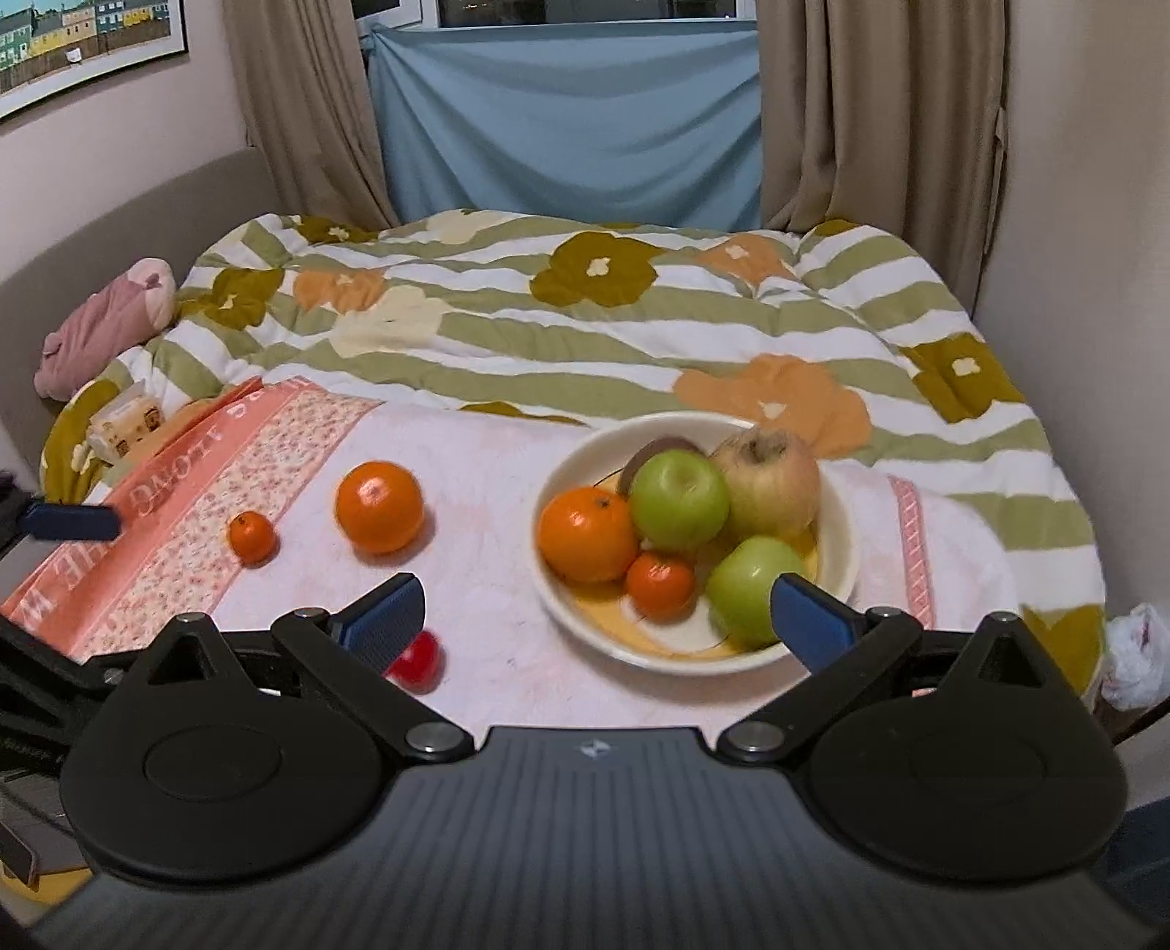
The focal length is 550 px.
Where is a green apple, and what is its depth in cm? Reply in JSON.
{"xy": [680, 503], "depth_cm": 27.4}
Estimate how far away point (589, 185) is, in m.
1.456
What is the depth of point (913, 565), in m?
0.312
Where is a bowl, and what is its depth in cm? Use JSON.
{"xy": [599, 453], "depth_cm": 37.8}
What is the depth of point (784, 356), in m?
0.807
